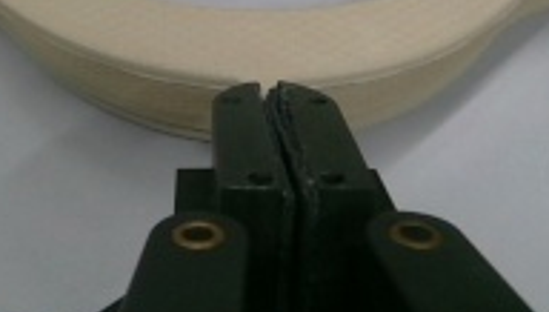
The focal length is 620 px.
Report the point-to-point distance between the spot at pixel (393, 230) and the spot at pixel (184, 156).
A) 76 millimetres B) 37 millimetres C) 18 millimetres
A) 76 millimetres
Tell me: the spot at pixel (298, 127) or the spot at pixel (90, 58), which is nearer the camera?
A) the spot at pixel (298, 127) B) the spot at pixel (90, 58)
A) the spot at pixel (298, 127)
How far is the spot at pixel (78, 113) from me, looking through this camera?
A) 140 millimetres B) 80 millimetres
A) 140 millimetres
